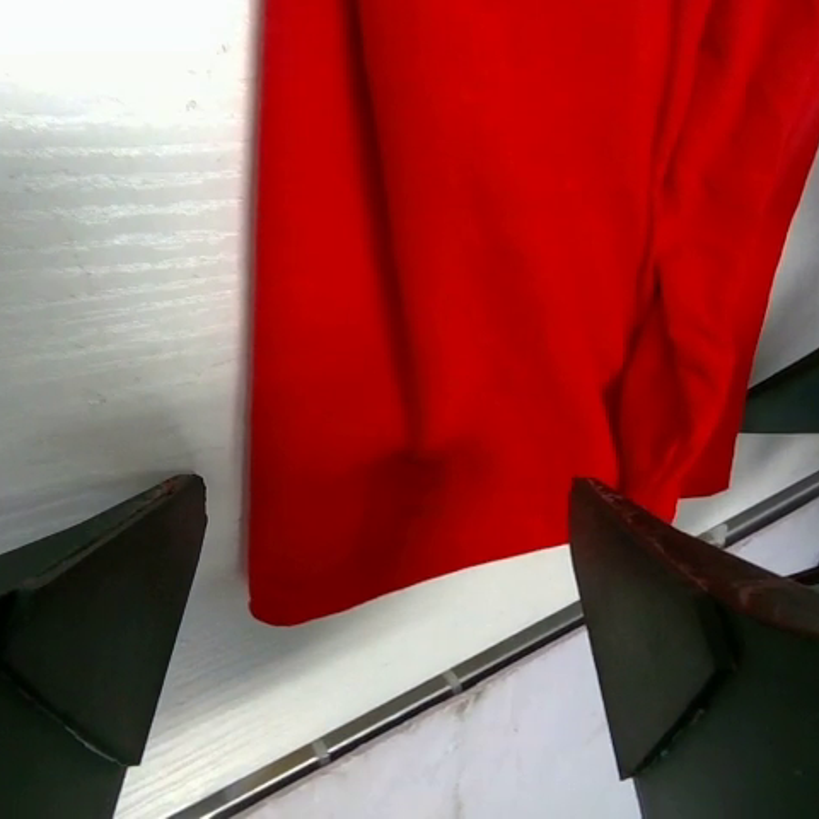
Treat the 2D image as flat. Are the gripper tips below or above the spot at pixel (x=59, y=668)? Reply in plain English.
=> In the 2D image, the gripper tips are above the spot at pixel (x=59, y=668).
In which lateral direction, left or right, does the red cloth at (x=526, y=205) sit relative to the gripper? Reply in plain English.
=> To line up with the red cloth at (x=526, y=205), the gripper must shift right.
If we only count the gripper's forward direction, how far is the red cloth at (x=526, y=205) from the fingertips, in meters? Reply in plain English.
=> To be level with the red cloth at (x=526, y=205), the gripper must still advance 0.064 meters.
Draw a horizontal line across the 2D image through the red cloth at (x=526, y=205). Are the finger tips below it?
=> Yes.
